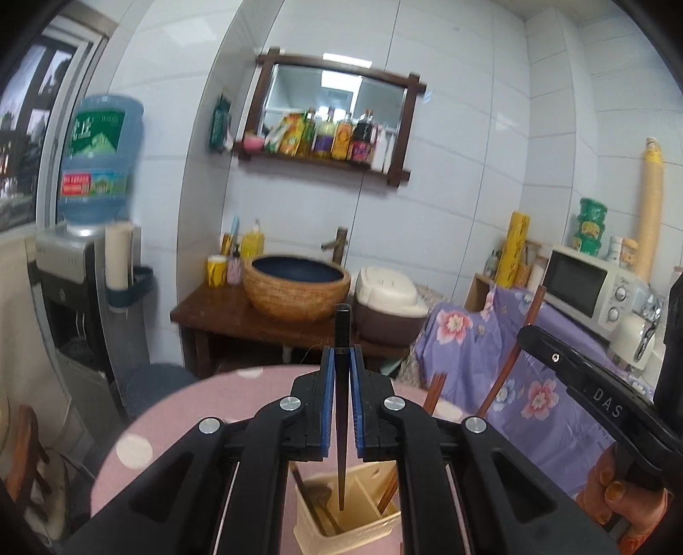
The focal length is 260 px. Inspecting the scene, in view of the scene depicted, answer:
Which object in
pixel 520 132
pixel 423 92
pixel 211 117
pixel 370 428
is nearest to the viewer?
pixel 370 428

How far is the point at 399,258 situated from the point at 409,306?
1.644 ft

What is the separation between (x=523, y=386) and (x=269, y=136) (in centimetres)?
138.4

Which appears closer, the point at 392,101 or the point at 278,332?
the point at 278,332

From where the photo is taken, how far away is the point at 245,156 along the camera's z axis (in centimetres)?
96.8

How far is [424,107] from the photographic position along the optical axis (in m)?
0.975

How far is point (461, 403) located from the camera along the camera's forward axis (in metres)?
0.781

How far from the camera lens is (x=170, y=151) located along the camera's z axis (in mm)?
604

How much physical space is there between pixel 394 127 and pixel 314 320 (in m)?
0.909

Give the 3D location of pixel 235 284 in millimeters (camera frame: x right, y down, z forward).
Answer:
(-442, -6, 1023)

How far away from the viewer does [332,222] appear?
1.128 meters

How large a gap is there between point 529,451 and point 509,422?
0.522ft

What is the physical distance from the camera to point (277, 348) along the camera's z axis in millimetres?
1037

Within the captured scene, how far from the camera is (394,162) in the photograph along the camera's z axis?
1.034m

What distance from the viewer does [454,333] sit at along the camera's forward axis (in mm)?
808

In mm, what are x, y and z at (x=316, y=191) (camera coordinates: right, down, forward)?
(-109, -410, 1078)

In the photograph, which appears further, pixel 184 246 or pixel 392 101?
pixel 392 101
